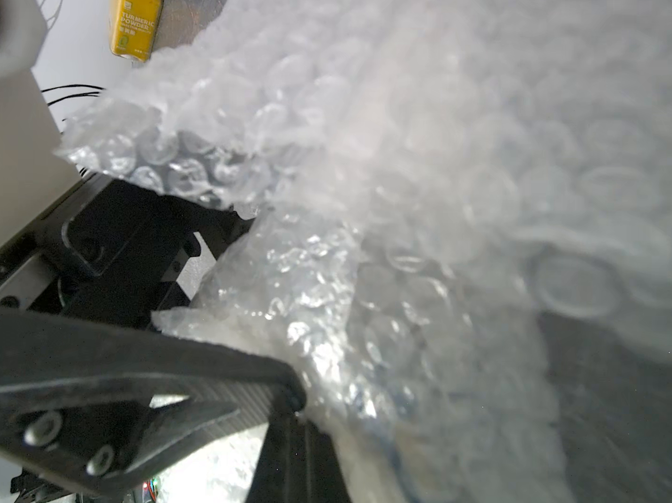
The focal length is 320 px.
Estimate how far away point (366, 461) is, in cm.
7.3
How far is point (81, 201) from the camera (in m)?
0.110
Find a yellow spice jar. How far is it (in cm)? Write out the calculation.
Position in the image: (136, 2)
Opposite edges: (111, 4), (161, 8)
Size in the image = √((161 − 111)² + (8 − 4)²) = 50 px
Actual size ≈ 5.1 cm
Depth = focal length × actual size ÷ size in the image = 320 × 5.1 ÷ 50 = 32.6 cm
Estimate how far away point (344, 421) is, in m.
0.075
